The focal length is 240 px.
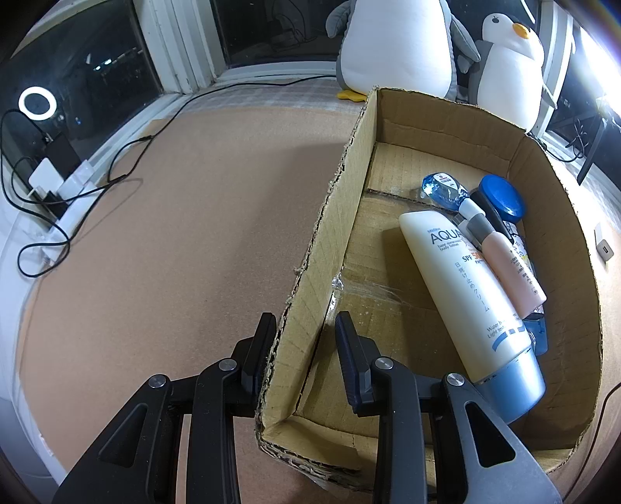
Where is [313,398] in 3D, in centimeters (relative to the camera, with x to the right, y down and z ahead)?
(0.4, 7.5, 11.1)

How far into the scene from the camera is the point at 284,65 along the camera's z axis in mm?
369

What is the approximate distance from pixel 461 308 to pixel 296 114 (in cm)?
28.6

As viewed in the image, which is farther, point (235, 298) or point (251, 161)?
point (251, 161)

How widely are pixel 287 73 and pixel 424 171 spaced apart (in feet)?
1.218

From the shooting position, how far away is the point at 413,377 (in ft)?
0.225

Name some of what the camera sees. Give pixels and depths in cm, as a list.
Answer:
- cardboard box [322,247]: 10.1 cm

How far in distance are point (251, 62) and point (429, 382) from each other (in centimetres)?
60.2

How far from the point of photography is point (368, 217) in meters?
0.170

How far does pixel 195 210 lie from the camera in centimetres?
19.6

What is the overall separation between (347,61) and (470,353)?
358mm

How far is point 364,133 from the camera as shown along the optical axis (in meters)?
0.150

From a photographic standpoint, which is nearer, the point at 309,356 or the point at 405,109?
the point at 309,356

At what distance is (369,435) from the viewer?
0.097m

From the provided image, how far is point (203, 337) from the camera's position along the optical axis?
0.456 feet

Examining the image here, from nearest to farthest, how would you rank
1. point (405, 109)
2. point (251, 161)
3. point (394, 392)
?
point (394, 392) → point (405, 109) → point (251, 161)

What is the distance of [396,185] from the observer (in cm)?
18.0

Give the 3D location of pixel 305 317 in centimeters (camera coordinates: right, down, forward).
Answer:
(0.0, 2.4, 9.5)
